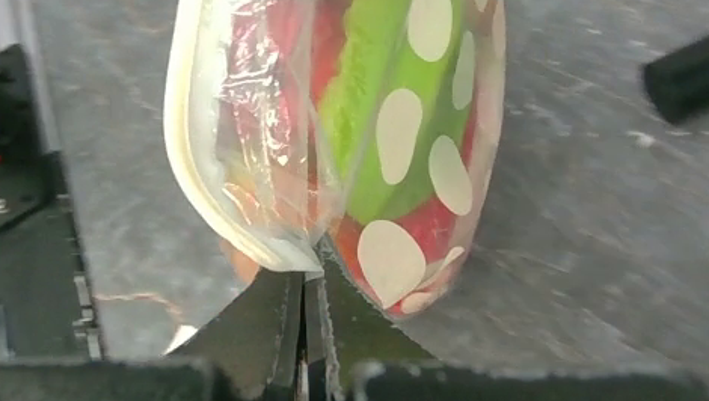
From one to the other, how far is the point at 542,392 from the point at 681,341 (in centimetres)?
31.4

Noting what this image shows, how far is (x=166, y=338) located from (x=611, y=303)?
0.801ft

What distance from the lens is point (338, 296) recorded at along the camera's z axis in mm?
104

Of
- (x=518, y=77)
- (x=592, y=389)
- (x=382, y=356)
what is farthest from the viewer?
(x=518, y=77)

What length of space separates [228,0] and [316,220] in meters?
0.049

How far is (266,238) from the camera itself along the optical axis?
0.120 meters

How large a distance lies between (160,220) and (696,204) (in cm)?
31.4

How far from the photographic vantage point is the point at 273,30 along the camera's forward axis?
0.128m

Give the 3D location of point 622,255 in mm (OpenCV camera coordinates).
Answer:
(133, 27, 337)

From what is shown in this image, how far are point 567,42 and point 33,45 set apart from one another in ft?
1.488

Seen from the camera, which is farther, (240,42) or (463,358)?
(463,358)

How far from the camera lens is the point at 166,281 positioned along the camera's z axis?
1.320 feet

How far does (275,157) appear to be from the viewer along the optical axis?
4.80 inches

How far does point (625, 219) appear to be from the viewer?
13.59 inches

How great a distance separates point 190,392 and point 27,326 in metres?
0.434

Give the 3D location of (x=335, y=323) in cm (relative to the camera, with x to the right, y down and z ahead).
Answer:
(-0.3, 1.7, 9.3)

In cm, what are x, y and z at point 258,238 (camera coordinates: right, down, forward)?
(-1.8, 0.7, 12.0)

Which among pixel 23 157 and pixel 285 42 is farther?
pixel 23 157

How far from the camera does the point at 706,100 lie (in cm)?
34.8

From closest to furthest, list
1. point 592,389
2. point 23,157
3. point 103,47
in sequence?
point 592,389
point 23,157
point 103,47

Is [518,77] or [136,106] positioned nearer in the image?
[518,77]

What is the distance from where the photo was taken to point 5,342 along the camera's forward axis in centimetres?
40.8

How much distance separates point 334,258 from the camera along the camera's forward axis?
0.128m
